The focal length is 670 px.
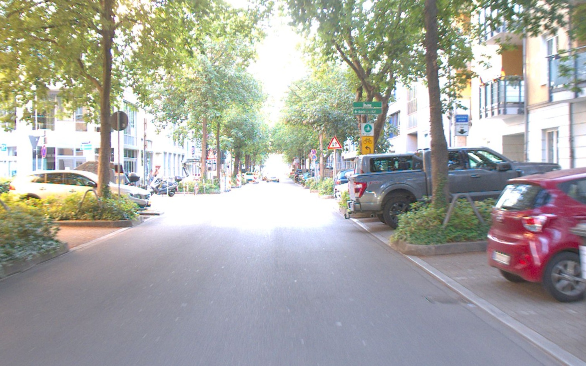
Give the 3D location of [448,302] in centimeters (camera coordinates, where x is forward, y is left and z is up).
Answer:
(803, -186, -136)

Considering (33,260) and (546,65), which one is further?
(546,65)

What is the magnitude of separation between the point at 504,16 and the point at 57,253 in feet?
34.0

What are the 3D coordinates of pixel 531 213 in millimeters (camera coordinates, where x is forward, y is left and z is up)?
(8104, -2887, -356)

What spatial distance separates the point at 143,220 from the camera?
2089 cm

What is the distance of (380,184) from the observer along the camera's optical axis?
689 inches

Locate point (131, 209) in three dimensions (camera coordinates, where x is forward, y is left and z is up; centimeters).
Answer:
(2016, 482, -76)

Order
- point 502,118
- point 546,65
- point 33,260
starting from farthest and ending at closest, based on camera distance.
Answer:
point 502,118 → point 546,65 → point 33,260

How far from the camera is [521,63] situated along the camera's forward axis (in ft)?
88.4

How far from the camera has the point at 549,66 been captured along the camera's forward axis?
19923 millimetres

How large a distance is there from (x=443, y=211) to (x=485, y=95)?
14.2 metres

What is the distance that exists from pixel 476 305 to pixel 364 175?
32.5 feet

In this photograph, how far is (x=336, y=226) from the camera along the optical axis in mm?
18718

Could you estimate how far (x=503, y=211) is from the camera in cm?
871

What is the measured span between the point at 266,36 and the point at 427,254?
476 inches

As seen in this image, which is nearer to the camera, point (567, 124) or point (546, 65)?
point (567, 124)

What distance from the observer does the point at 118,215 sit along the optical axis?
19533 mm

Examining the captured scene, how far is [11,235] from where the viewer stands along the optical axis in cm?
1140

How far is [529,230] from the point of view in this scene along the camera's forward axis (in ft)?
26.6

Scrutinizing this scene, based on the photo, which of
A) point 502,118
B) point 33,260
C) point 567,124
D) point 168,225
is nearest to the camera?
point 33,260

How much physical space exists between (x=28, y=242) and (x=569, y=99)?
15343 millimetres

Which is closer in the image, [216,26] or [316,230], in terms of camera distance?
[316,230]

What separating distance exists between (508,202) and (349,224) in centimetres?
1070
